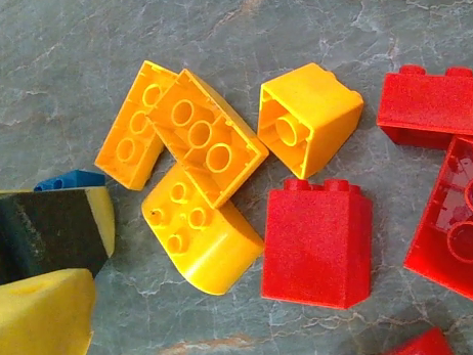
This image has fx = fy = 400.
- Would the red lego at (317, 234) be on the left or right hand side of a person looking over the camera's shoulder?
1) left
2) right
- 2) right
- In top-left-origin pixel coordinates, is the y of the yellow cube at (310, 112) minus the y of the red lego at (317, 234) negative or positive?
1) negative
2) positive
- 1) negative
